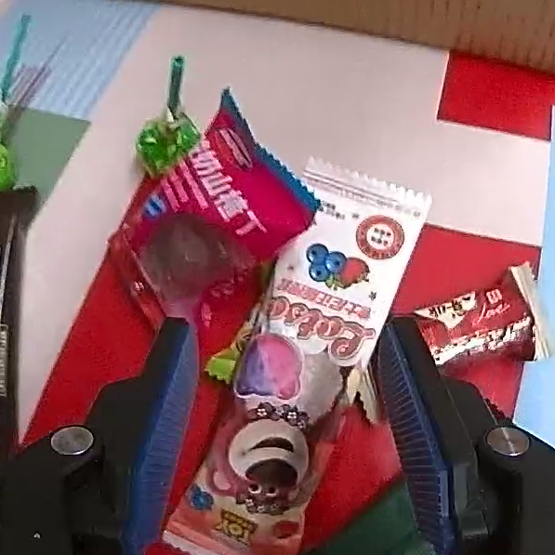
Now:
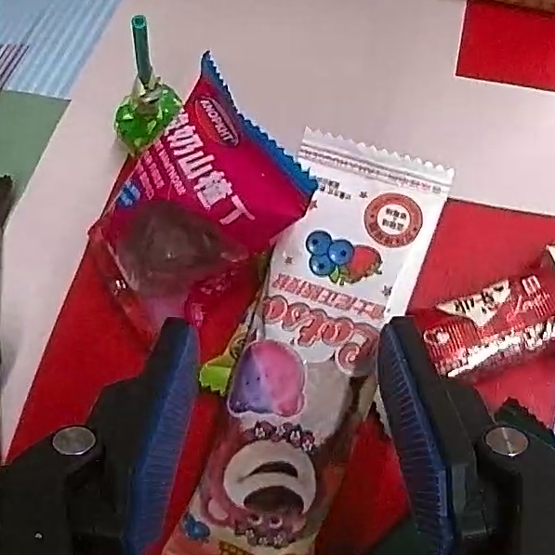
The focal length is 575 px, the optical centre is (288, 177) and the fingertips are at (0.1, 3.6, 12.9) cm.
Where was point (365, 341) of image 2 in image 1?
[353, 337]
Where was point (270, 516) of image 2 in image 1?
[268, 486]
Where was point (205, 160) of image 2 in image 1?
[225, 180]
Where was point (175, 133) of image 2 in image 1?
[198, 156]
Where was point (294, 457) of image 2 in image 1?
[290, 434]
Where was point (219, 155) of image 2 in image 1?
[237, 177]
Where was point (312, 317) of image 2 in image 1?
[310, 315]
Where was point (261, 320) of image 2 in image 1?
[266, 317]
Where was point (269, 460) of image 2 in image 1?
[269, 436]
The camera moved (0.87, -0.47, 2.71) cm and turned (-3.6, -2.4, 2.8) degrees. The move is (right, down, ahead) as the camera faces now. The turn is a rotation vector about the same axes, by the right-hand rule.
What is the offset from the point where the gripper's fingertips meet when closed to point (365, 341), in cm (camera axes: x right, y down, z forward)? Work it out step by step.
Same point in image 1: (353, 337)
Lens distortion: small
Without the rotation = (353, 337) rotated by (3.6, 2.4, -2.8) degrees = (383, 296)
Disparity in y = 296 - 341 = -45 px
Pixels from centre = 296 - 177 = 119 px
Depth = (focal length * move down - pixels from centre * move ahead) / disparity = (575 * (-0.47) - 119 * 2.71) / (-45) = (-270.25 - 322.49) / (-45) = -592.74 / (-45) = 13.2 cm
Right of the camera = (x - centre x) * depth / focal length = (365 - 288) * 13.2 / 575 = 1.8 cm
Down from the camera = (y - centre y) * depth / focal length = (341 - 177) * 13.2 / 575 = 3.8 cm
From the fingertips = (right, down, depth) - fingertips = (1.8, 3.8, 13.2) - (0.1, 3.6, 12.9) = (1.7, 0.2, 0.3) cm
Is that point where the fingertips would close? yes
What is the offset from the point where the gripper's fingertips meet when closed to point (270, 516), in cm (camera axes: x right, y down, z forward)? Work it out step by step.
Same point in image 1: (268, 486)
Lens distortion: too large to triangulate
Depth ≈ 11.9 cm
Right of the camera ≈ -0.4 cm
Down from the camera ≈ 8.0 cm
From the fingertips = (right, down, depth) - fingertips = (-0.4, 8.0, 11.9) - (0.1, 3.6, 12.9) = (-0.5, 4.4, -1.0) cm
Is that point where the fingertips would close? no
